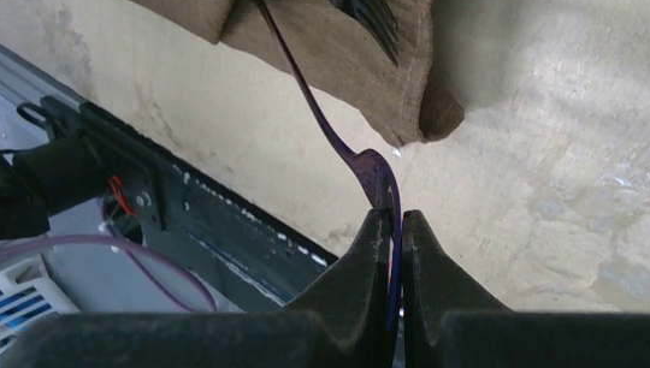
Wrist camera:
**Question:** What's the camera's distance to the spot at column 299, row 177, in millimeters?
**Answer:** 332 mm.

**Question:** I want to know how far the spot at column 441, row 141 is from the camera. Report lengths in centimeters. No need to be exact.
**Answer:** 24 cm.

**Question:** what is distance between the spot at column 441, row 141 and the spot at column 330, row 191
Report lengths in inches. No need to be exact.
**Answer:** 4 in.

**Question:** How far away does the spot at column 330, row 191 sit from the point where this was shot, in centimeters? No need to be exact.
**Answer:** 32 cm.

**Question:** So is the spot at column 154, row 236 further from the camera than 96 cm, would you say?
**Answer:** Nope.

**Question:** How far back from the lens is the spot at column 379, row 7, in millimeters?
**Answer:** 192 mm.

